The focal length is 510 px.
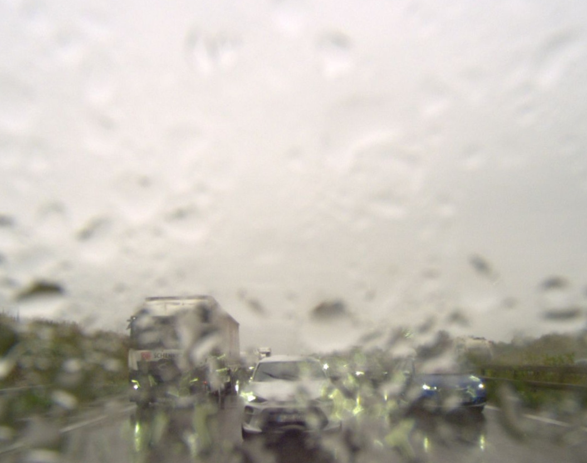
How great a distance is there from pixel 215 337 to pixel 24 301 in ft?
182

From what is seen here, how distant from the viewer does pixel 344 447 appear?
8638 mm

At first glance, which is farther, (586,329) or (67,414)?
(586,329)

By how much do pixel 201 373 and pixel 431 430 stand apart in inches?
298

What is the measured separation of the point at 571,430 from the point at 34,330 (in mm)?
32479

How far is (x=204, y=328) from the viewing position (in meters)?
17.6

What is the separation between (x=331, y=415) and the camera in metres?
8.87

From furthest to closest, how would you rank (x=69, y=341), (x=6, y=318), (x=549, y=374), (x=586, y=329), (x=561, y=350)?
(x=586, y=329)
(x=561, y=350)
(x=69, y=341)
(x=6, y=318)
(x=549, y=374)

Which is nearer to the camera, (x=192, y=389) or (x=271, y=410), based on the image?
(x=271, y=410)

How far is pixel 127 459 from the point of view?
7888 mm

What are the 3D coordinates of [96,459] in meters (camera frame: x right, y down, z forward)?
(-3.44, 3.86, 8.00)

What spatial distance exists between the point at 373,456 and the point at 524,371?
9.21 metres

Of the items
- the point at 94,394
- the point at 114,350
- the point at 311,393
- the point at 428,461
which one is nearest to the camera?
the point at 428,461

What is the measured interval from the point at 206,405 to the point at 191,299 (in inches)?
174

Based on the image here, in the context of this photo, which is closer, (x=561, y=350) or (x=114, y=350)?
(x=114, y=350)

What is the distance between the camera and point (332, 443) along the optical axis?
8.84 metres

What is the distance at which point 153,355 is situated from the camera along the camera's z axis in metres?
16.0

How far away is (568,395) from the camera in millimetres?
12212

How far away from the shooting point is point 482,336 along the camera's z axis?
4344cm

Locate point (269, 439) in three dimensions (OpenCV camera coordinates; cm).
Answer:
(-41, 346, 800)

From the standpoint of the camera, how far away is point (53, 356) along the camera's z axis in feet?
93.5

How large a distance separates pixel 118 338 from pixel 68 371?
64.6 feet

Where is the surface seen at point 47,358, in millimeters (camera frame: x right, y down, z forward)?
(-14443, 7240, 28346)
